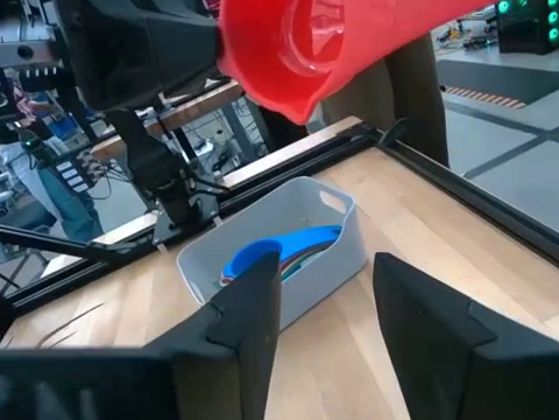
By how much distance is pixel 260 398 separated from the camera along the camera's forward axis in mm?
77

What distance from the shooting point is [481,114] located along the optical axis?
2.35m

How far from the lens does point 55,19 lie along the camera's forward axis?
175 millimetres

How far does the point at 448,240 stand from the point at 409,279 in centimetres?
36.3

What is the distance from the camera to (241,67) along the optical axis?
151 mm

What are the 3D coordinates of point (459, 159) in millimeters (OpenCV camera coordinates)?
(998, -281, 2049)

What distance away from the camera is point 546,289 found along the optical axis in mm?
316

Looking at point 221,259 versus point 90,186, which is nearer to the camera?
point 221,259

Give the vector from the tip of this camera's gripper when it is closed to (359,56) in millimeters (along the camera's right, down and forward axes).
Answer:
(10, -65, 7)

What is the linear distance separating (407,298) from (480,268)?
1.078 feet

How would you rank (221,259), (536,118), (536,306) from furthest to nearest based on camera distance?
(536,118) → (221,259) → (536,306)

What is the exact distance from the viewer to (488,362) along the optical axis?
0.06 m

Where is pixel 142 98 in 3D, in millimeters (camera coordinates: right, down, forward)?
(-66, -54, 186)

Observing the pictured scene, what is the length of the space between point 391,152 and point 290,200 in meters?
0.21

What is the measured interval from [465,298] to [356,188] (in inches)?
20.25

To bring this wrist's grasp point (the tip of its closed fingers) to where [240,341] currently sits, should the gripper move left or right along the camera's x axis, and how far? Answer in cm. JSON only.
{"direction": "left", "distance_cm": 2.1}

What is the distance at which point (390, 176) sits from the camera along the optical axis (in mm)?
570

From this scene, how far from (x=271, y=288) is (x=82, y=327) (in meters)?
0.59

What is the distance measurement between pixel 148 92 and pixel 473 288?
32.5 cm

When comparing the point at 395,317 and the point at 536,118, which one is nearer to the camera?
the point at 395,317

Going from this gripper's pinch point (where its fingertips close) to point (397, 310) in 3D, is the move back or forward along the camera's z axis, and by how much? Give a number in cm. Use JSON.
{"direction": "back", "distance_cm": 1.8}

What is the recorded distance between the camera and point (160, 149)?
61.5cm

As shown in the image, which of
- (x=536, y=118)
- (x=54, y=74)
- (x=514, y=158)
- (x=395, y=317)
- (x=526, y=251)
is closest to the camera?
(x=395, y=317)

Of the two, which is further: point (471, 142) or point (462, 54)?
point (462, 54)

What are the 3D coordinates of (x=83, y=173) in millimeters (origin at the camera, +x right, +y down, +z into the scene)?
(-986, -185, 1944)

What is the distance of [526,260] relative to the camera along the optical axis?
349mm

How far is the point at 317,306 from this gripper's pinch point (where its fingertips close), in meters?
0.32
